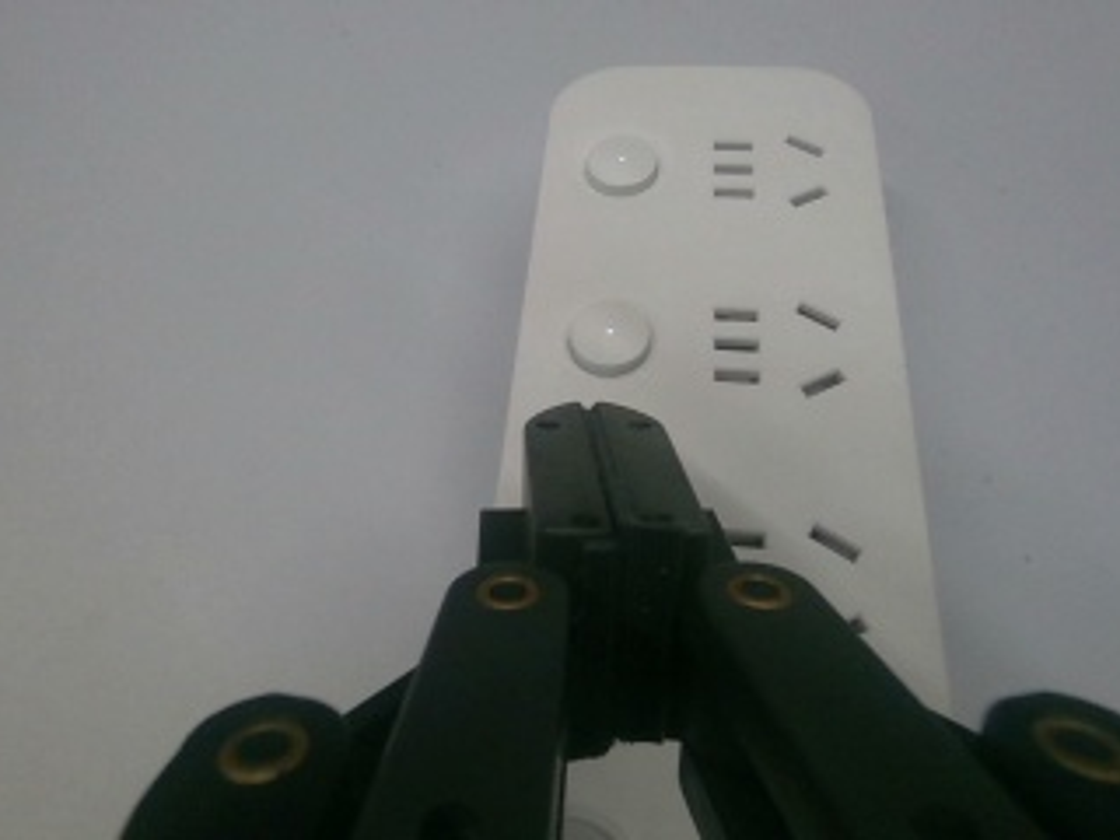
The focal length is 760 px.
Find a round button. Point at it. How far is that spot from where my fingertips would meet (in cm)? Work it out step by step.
Where the fingertips would meet: at (566, 464), depth ≈ 11.2 cm
Round button: at (607, 327), depth ≈ 13.5 cm
Ahead = object depth − fingertip depth = 13.5 − 11.2 = 2.3 cm
Right of the fingertips ≈ 0.9 cm
Down from the fingertips ≈ -2.3 cm
Distance = √(ahead² + right² + down²) = √(2.3² + 0.9² + (-2.3)²) = 3.4 cm
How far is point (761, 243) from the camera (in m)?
0.143
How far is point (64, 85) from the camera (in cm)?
23.5
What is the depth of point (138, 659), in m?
0.148
